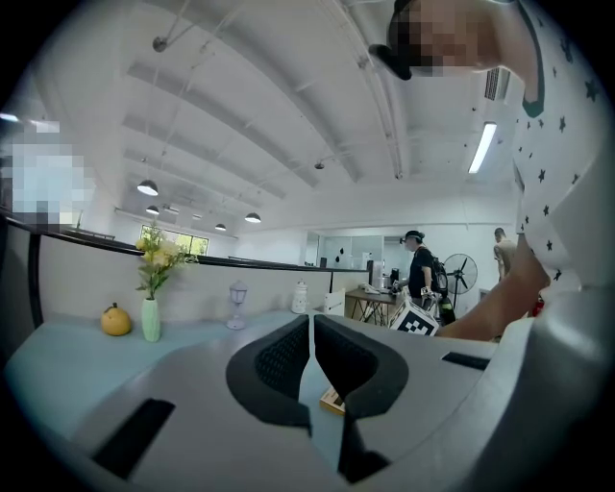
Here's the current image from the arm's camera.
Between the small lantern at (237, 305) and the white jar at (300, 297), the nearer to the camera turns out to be the small lantern.
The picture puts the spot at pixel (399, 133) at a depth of 1.88 meters.
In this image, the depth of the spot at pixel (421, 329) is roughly 0.18 meters.
